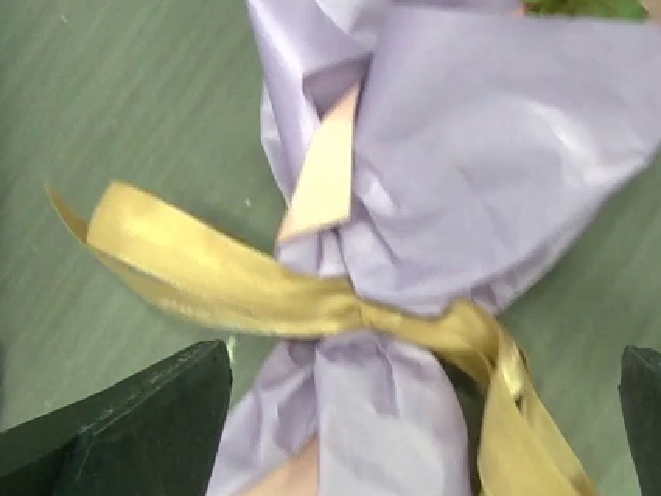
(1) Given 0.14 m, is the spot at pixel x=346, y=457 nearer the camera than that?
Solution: Nope.
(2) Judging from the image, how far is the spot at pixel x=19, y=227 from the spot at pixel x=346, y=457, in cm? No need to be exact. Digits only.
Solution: 23
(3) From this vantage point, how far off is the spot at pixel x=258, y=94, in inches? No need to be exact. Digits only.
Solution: 13
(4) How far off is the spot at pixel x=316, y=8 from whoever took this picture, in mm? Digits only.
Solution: 233
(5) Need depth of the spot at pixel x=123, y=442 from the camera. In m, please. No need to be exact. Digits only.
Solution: 0.10
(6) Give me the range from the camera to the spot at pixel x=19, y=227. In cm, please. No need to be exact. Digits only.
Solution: 37
